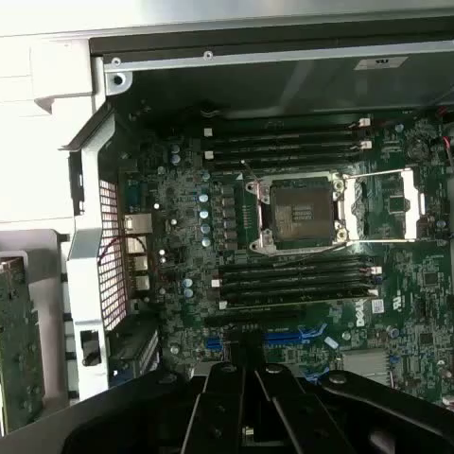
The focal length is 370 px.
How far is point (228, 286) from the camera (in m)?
0.34
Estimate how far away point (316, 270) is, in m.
0.35
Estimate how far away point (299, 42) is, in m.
0.20
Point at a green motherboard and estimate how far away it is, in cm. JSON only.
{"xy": [295, 245], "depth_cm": 35.3}
